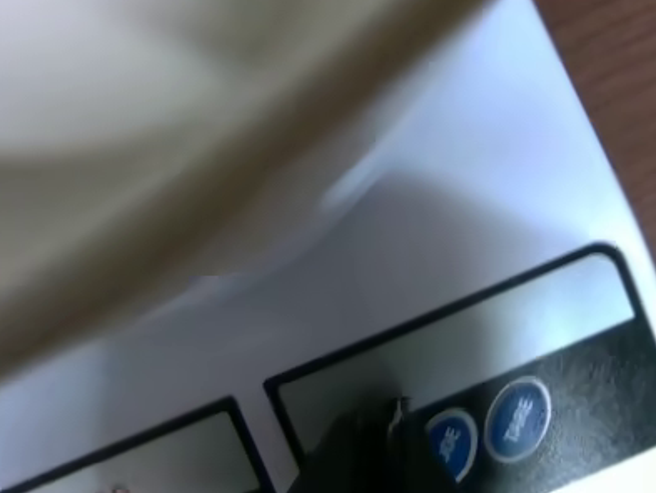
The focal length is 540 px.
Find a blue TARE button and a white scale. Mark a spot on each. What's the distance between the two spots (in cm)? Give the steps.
Blue TARE button: pixel (518, 415), depth: about 9.6 cm
White scale: pixel (126, 453), depth: about 9.2 cm
Gap in the image plane: about 6.8 cm
Depth gap = 9.6 - 9.2 = 0.4 cm
Distance = sqrt(gap in the image plane^2 + depth gap^2) = sqrt(6.8^2 + 0.4^2) = 6.8 cm
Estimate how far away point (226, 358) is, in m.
0.093
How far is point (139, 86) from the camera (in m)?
0.113
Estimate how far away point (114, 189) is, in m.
0.107
